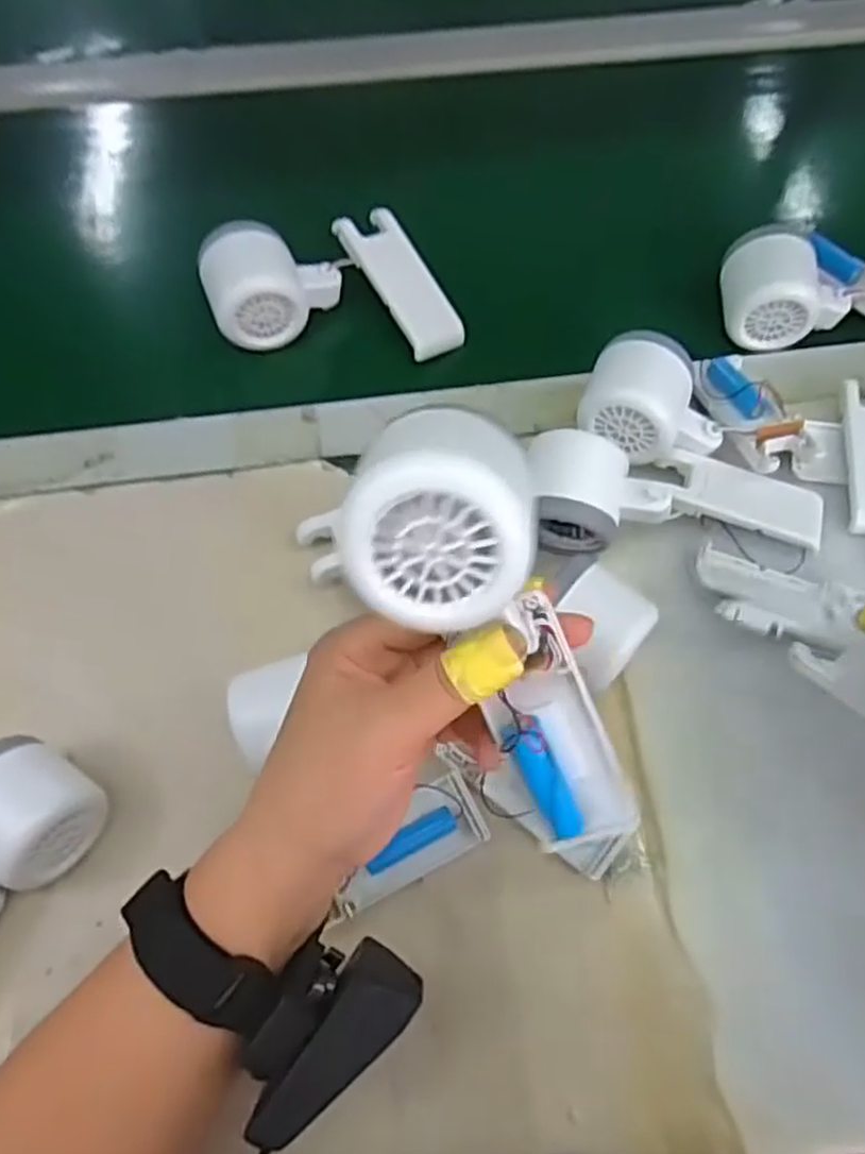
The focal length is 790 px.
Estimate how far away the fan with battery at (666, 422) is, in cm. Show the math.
Opposite edges: (593, 367), (825, 451)
Real size ~ 14.6 cm
Apparent size = sqrt((825 - 593)**2 + (451 - 367)**2) = 247 px
Depth = focal length * real size / apparent size = 790 * 14.6 / 247 = 46.7 cm
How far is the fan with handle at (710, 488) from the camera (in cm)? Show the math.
Opposite edges: (536, 495), (820, 497)
Real size ~ 16.7 cm
Apparent size = sqrt((820 - 536)**2 + (497 - 495)**2) = 284 px
Depth = focal length * real size / apparent size = 790 * 16.7 / 284 = 46.5 cm
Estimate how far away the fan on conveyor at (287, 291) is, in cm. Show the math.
Opposite edges: (208, 306), (438, 282)
Real size ~ 15.2 cm
Apparent size = sqrt((438 - 208)**2 + (306 - 282)**2) = 231 px
Depth = focal length * real size / apparent size = 790 * 15.2 / 231 = 52.0 cm
